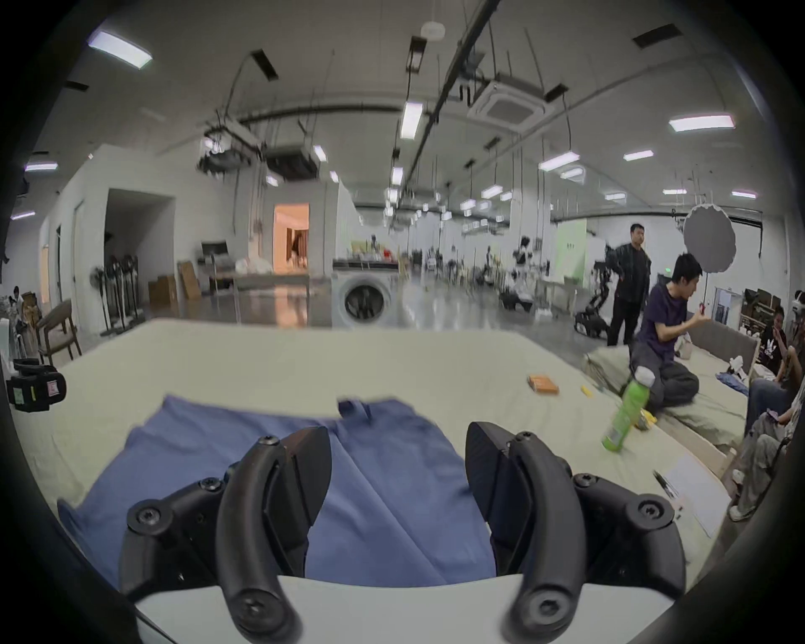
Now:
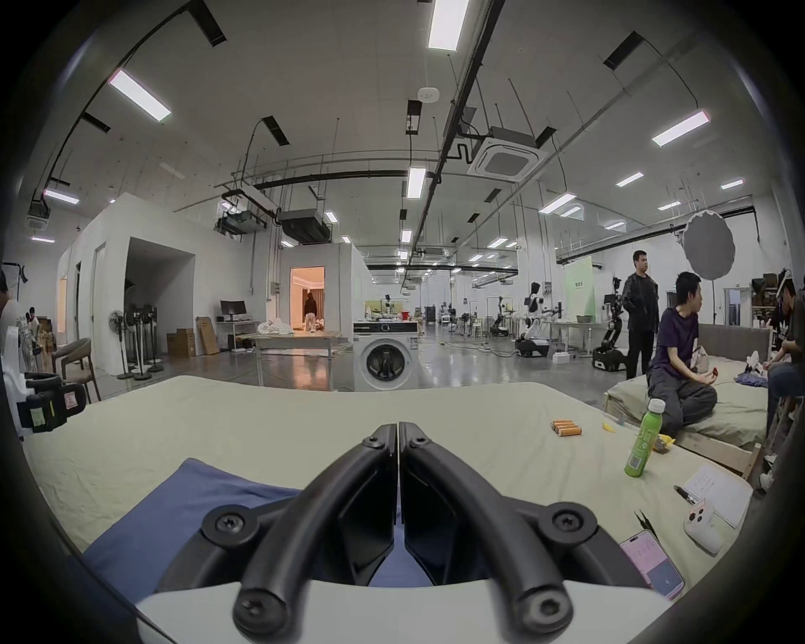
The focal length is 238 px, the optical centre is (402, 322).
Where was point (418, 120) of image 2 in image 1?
[420, 58]
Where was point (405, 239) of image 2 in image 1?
[396, 180]
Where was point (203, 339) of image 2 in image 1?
[184, 284]
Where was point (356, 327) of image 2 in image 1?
[335, 264]
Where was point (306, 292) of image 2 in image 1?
[290, 232]
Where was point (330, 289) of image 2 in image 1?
[314, 228]
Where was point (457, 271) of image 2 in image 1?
[447, 216]
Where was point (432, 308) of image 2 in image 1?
[419, 253]
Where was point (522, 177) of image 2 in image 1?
[525, 128]
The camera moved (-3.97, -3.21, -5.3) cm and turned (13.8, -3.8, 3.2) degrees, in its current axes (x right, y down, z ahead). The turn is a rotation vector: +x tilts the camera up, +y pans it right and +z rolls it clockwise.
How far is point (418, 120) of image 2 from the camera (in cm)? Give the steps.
Same point in image 1: (420, 58)
Lens distortion: too large to triangulate
Depth by eye ~ 405.6 cm
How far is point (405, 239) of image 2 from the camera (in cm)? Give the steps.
Same point in image 1: (396, 180)
Lens distortion: too large to triangulate
Depth by eye ~ 788.0 cm
